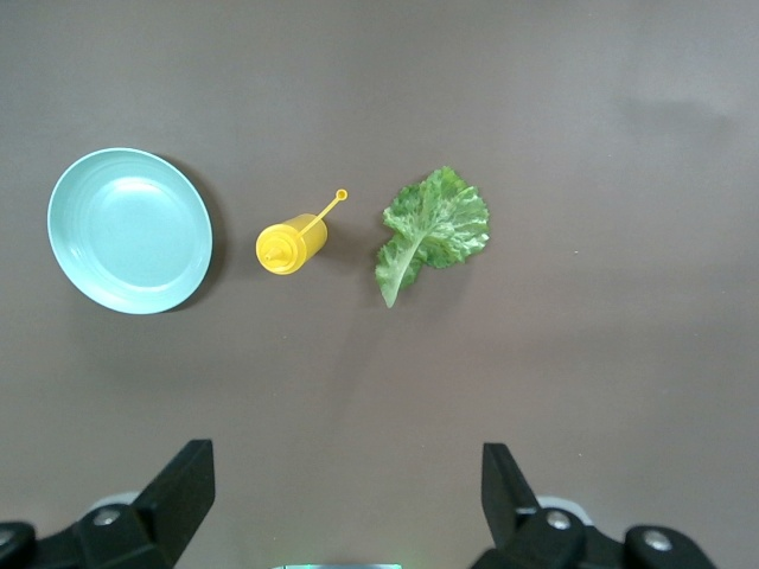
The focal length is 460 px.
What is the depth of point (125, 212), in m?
0.559
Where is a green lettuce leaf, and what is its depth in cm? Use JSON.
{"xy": [439, 216], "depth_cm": 54.1}
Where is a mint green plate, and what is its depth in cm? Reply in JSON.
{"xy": [127, 218], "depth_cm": 56.1}
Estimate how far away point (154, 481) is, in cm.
12.2
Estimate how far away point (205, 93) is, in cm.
53.0
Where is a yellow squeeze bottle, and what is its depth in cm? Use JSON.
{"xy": [291, 242], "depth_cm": 41.7}
